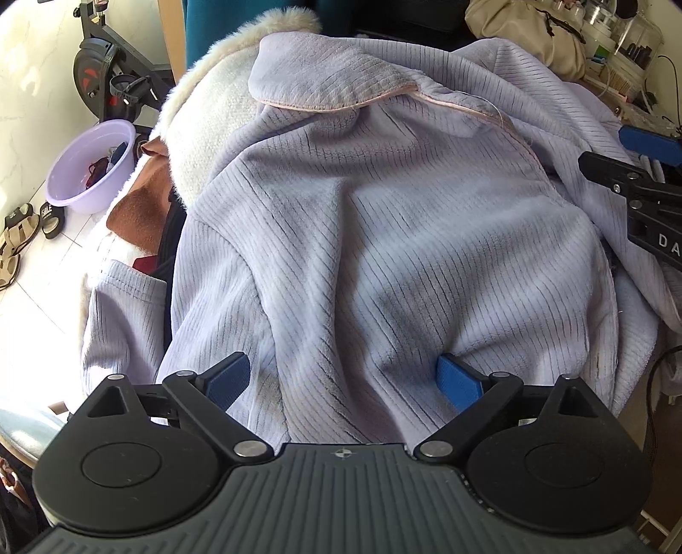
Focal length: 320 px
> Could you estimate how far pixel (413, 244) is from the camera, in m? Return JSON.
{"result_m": 0.145}
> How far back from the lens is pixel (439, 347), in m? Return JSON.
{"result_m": 0.135}
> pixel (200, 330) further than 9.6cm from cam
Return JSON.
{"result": true}
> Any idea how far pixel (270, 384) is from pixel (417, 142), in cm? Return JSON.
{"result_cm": 15.0}
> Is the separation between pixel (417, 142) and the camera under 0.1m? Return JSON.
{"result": false}
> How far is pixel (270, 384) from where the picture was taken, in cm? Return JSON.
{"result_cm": 14.2}
